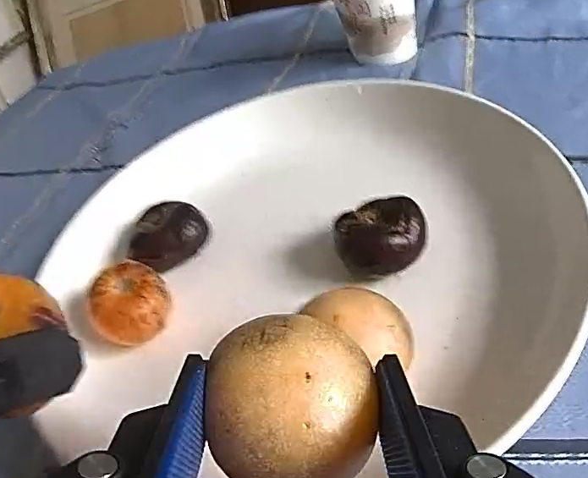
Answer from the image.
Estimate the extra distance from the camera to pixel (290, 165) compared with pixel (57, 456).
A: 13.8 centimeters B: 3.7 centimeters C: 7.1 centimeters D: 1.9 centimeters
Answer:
A: 13.8 centimeters
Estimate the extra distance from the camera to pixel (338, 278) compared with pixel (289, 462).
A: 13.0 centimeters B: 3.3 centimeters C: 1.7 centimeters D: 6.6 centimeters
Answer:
A: 13.0 centimeters
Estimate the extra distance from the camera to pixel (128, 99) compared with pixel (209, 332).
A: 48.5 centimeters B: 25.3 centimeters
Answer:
B: 25.3 centimeters
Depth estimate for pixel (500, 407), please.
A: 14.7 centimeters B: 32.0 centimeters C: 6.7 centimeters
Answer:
A: 14.7 centimeters
